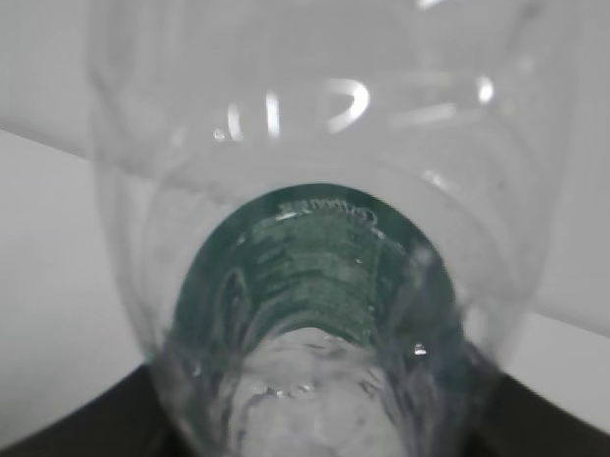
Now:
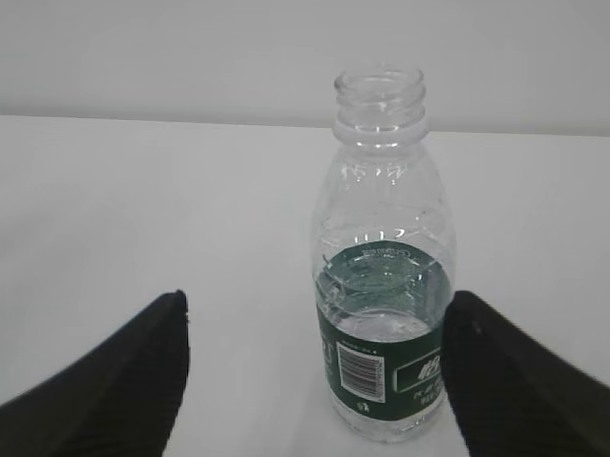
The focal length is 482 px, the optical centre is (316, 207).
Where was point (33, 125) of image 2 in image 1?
out of view
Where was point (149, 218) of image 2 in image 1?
[44, 281]
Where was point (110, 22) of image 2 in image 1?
[78, 53]
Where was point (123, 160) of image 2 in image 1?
[42, 200]
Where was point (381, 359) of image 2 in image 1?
out of view
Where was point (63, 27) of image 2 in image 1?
[25, 42]
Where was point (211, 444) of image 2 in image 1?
out of view
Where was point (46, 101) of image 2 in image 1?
out of view
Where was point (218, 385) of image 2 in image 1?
out of view
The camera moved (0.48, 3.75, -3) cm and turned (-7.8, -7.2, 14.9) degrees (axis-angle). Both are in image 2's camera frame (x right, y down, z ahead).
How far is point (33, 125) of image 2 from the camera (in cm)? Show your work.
Same point in image 1: out of view, so can't triangulate
Depth by eye ~ 58.4 cm
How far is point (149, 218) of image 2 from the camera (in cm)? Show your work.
Same point in image 1: (44, 281)
Lens distortion: small
Without the rotation = (44, 281) rotated by (7.8, 7.2, -14.9) degrees = (140, 268)
Parallax in y = 268 - 218 = 50 px
Pixels from centre = 268 - 207 = 61 px
Depth = (focal length * move down - pixels from centre * move ahead) / parallax = (482 * 3.75 - 61 * (-3)) / 50 = (1807.5 - (-183)) / 50 = 1990.5 / 50 = 39.8 cm
